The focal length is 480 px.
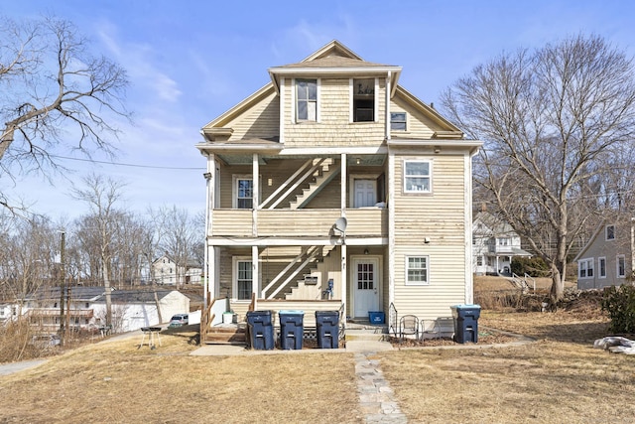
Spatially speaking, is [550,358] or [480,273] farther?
[480,273]

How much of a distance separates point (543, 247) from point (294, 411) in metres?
22.7

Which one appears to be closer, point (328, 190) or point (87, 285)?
point (328, 190)

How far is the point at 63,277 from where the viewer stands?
24938 millimetres

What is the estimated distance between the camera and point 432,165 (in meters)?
15.0

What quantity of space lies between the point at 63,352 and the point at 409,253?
13.6 m

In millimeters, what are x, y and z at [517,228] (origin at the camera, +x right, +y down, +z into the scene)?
(10814, 912, 25812)

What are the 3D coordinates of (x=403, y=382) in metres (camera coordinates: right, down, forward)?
(1.57, 3.13, 8.75)

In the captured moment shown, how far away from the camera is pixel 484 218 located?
2852 centimetres

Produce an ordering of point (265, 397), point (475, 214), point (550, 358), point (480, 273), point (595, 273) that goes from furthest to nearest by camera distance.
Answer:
1. point (480, 273)
2. point (595, 273)
3. point (475, 214)
4. point (550, 358)
5. point (265, 397)

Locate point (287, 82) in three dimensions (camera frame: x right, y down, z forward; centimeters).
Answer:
(-97, -412, 1525)

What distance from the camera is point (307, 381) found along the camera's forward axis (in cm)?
929

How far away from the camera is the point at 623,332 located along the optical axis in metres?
13.0

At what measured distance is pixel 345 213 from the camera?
14.9 m

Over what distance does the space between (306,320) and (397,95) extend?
828cm

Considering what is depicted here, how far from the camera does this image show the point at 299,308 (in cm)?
1422

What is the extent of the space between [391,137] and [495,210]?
12815 millimetres

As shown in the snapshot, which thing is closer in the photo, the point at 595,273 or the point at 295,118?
the point at 295,118

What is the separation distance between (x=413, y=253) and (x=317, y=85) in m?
6.10

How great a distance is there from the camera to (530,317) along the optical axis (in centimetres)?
2141

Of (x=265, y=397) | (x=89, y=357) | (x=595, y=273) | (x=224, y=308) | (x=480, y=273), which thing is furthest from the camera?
(x=480, y=273)

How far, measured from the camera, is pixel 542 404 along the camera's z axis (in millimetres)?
7023

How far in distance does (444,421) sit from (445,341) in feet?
25.7
